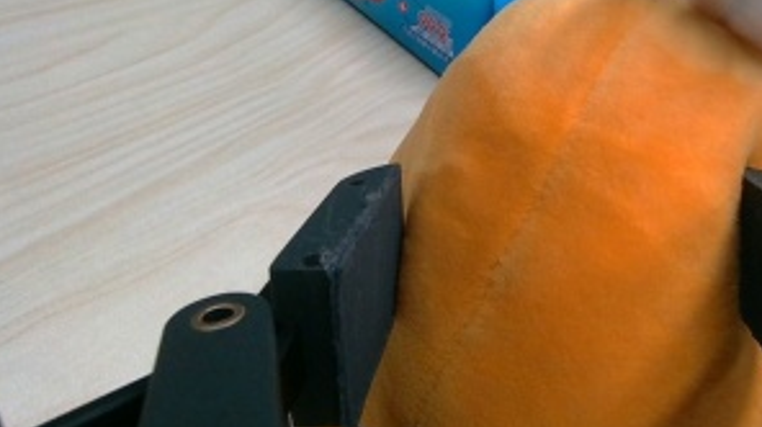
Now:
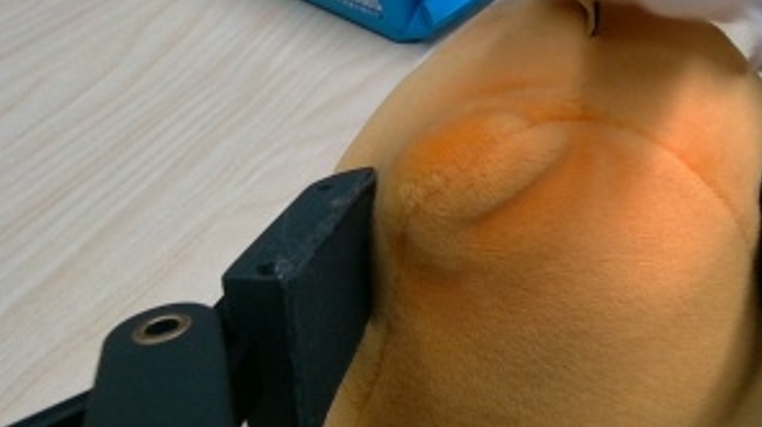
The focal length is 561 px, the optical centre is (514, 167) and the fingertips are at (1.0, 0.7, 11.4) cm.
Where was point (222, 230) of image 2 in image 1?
[251, 224]
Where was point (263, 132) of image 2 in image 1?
[313, 139]
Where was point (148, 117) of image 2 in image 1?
[208, 95]
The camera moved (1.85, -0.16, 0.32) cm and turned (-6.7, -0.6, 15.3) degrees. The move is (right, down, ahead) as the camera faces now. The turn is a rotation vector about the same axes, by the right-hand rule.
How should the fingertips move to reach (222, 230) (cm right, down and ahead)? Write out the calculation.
Match in image 1: (251, 224)
Lens distortion: small
With the camera's turn undone = (251, 224) rotated by (6.7, 0.6, -15.3) degrees = (276, 224)
Disparity in x = 276 - 222 = 54 px
Pixels from centre = 276 - 514 = -238 px
Depth = (focal length * move right - pixels from centre * move ahead) / disparity = (561 * 1.85 - (-238) * 0.32) / 54 = (1037.85 - (-76.16)) / 54 = 1114.01 / 54 = 20.6 cm
Right of the camera = (x - centre x) * depth / focal length = (222 - 514) * 20.6 / 561 = -10.7 cm
Down from the camera = (y - centre y) * depth / focal length = (230 - 167) * 20.6 / 561 = 2.3 cm
From the fingertips = (right, down, depth) - fingertips = (-10.7, 2.3, 20.6) - (1.0, 0.7, 11.4) = (-11.7, 1.6, 9.2) cm
Between the fingers? no
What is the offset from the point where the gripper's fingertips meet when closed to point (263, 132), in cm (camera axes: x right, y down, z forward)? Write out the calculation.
Match in image 1: (313, 139)
Lens distortion: small
With the camera's turn undone = (313, 139) rotated by (6.7, 0.6, -15.3) degrees = (309, 127)
Disparity in x = 309 - 263 = 46 px
Pixels from centre = 309 - 514 = -205 px
Depth = (focal length * move right - pixels from centre * move ahead) / disparity = (561 * 1.85 - (-205) * 0.32) / 46 = (1037.85 - (-65.6)) / 46 = 1103.45 / 46 = 24.0 cm
Right of the camera = (x - centre x) * depth / focal length = (263 - 514) * 24.0 / 561 = -10.7 cm
Down from the camera = (y - centre y) * depth / focal length = (132 - 167) * 24.0 / 561 = -1.5 cm
From the fingertips = (right, down, depth) - fingertips = (-10.7, -1.5, 24.0) - (1.0, 0.7, 11.4) = (-11.7, -2.2, 12.6) cm
Between the fingers? no
